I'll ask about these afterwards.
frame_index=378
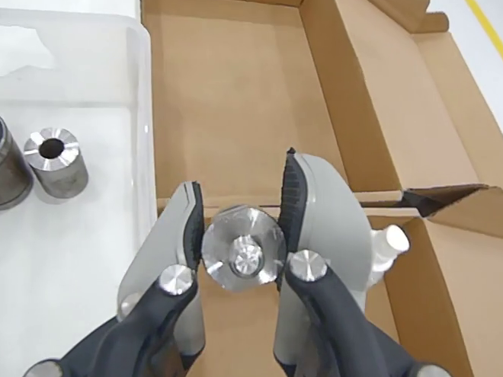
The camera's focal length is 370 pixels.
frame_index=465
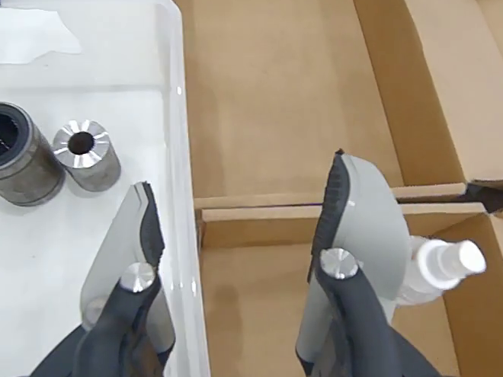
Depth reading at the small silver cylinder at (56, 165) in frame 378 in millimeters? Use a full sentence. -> Measured from the camera, the small silver cylinder at (56, 165) in frame 378 is 270 millimetres away.
